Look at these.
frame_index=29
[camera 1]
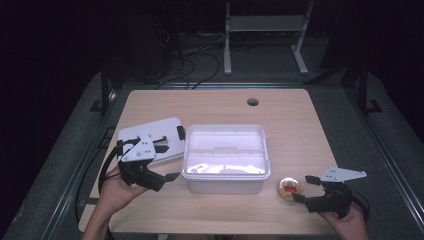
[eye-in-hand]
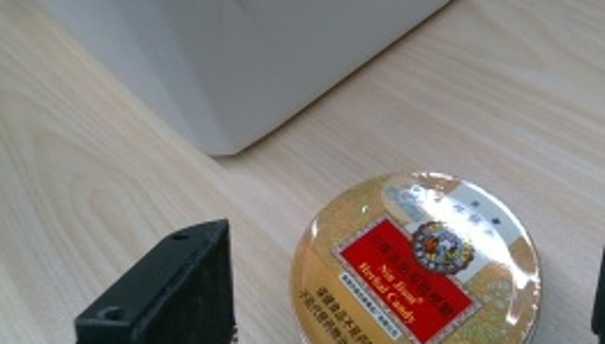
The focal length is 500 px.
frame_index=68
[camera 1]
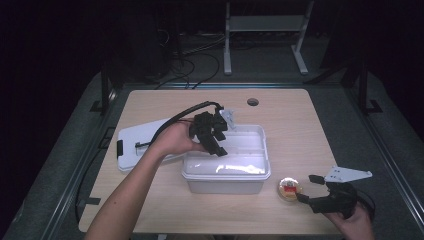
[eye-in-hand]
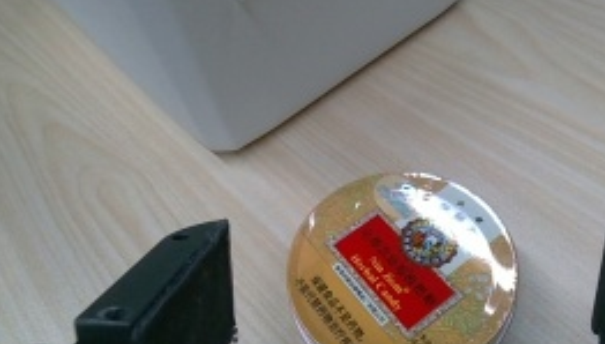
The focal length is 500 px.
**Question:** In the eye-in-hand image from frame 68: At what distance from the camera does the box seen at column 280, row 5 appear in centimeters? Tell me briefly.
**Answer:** Around 18.0 cm.

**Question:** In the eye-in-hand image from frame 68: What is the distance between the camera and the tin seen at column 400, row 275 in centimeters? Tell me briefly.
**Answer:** About 14.7 cm from the camera.

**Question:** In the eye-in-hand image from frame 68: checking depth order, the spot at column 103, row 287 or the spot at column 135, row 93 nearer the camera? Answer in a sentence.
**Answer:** I'd say the spot at column 103, row 287.

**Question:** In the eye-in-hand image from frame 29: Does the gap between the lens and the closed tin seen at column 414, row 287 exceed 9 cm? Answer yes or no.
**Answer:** yes

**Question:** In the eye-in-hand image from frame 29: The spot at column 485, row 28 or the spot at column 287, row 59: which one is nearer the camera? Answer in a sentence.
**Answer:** The spot at column 287, row 59 is nearer the lens.

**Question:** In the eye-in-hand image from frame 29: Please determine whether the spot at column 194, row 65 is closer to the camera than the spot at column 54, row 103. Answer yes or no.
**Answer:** yes

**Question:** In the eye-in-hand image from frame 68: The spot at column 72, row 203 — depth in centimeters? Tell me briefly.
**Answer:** Depth: 21.9 cm.

